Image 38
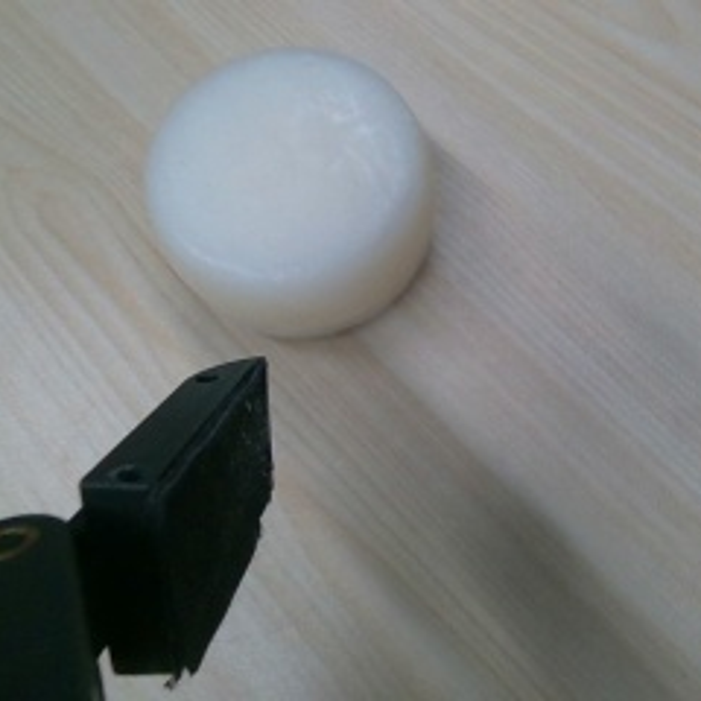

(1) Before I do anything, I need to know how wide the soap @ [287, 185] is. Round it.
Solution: 3 inches
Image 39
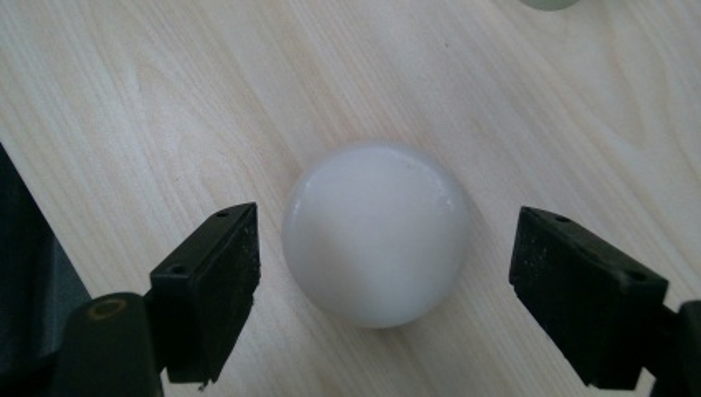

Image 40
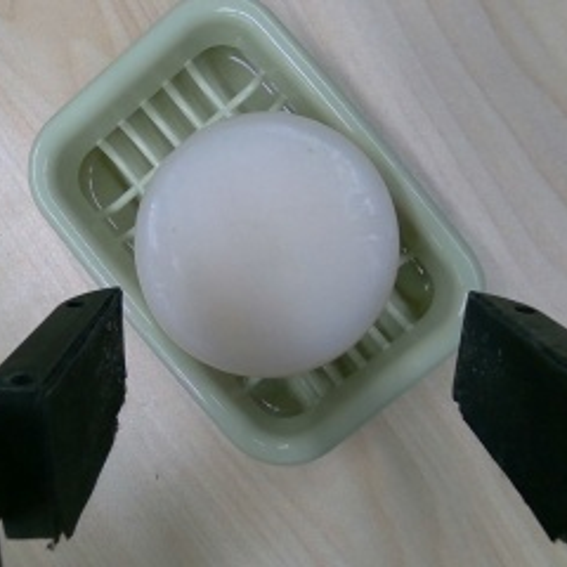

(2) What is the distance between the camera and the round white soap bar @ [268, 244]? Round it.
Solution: 5 inches
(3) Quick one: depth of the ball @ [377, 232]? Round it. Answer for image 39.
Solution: 5 inches
